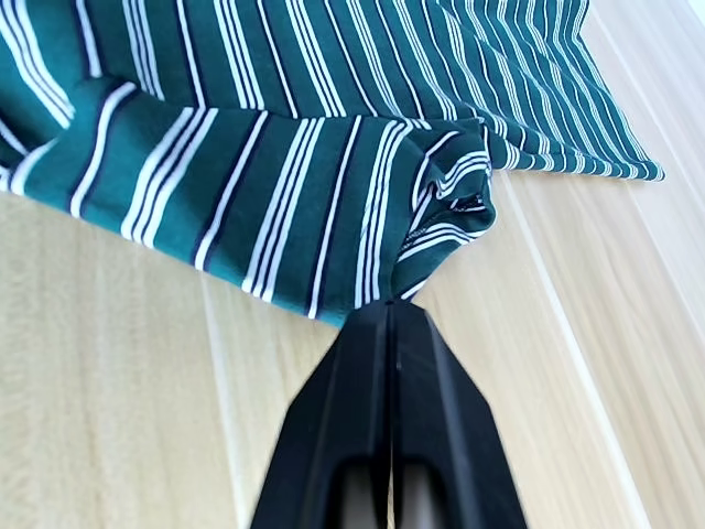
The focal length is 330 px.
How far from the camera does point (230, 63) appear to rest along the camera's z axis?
151mm

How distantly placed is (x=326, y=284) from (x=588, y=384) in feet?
0.539

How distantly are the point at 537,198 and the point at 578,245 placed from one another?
4.3 cm

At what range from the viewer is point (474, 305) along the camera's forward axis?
172 millimetres

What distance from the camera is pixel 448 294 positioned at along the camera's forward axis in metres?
0.166

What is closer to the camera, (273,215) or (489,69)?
(273,215)

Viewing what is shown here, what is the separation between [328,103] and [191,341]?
0.429ft

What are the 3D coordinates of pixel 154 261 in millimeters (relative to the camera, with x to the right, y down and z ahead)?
(-69, -7, 113)

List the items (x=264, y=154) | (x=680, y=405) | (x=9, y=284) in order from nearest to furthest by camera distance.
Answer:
(x=9, y=284) < (x=264, y=154) < (x=680, y=405)

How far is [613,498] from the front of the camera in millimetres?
170

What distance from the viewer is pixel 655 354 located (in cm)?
22.4

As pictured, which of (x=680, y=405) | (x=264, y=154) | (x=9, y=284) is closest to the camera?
(x=9, y=284)

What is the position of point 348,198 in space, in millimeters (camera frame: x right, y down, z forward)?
(-4, -37, 145)

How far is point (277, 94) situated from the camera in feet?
0.512

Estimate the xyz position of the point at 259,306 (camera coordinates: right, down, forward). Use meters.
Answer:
(-0.037, 0.009, 0.124)

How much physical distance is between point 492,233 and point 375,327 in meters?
0.147

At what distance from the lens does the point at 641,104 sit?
364 millimetres

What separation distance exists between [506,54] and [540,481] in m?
0.303

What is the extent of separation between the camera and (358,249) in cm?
14.0

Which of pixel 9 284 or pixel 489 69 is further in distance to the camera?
pixel 489 69

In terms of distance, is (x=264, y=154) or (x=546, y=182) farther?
(x=546, y=182)

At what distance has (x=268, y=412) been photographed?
11.8 cm

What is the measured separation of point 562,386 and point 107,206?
21.8cm
